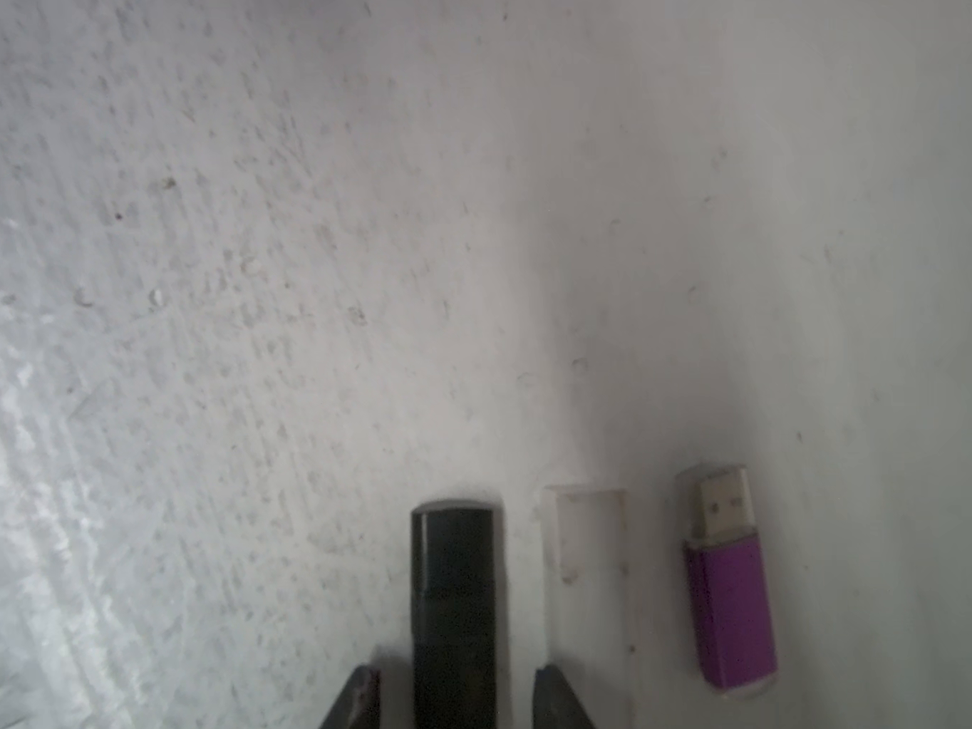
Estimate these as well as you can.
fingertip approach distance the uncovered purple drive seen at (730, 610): 1.8 centimeters
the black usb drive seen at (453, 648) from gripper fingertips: 0.9 centimeters
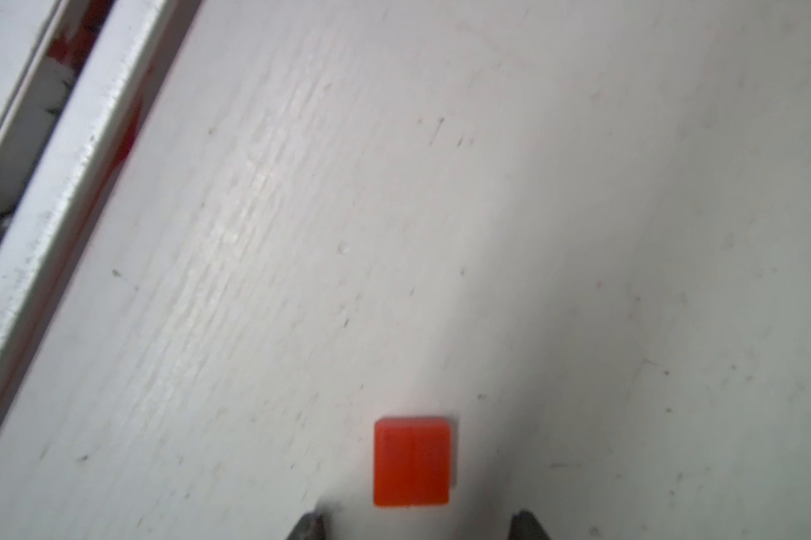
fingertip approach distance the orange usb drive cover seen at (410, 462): 0.8 centimeters
